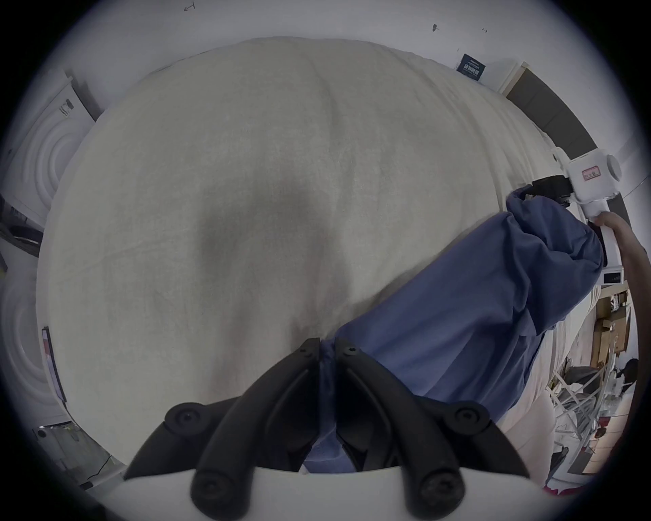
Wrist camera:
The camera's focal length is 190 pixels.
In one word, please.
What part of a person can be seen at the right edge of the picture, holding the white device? Hand
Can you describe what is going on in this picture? A black two-fingered gripper is pinching one end of a piece of blue fabric over a surface covered with a pale cloth. On the right, a second, white device held by a person's hand is at the other end of the fabric. White appliance-like panels with round shapes stand on the left, and the floor on the right is cluttered with boxes and other items.
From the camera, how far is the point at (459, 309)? 5.4 in.
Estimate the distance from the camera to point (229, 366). 4.7 in.
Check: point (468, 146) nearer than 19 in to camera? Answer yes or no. Yes.
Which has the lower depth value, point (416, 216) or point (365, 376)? Point (365, 376).
